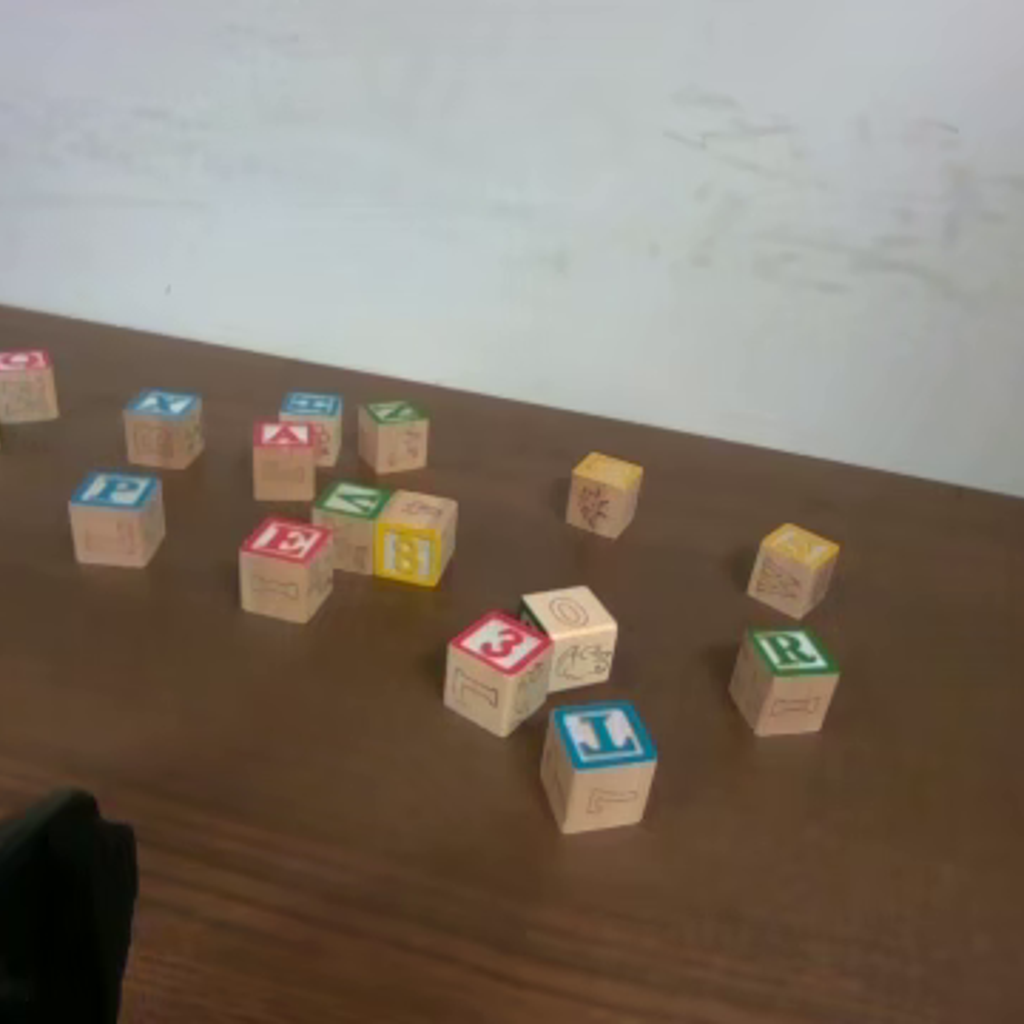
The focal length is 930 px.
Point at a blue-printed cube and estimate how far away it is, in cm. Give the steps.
Pixel: (120, 507)
Endpoints: (116, 473), (116, 564)
Size in pixels = 564 - 473 = 91 px
Physical size ≈ 4.1 cm
Distance from the camera = focal length × physical size / size in pixels = 930 × 4.1 / 91 = 41.9 cm
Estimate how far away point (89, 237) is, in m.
0.626
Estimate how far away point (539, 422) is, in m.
0.613
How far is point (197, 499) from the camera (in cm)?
47.0
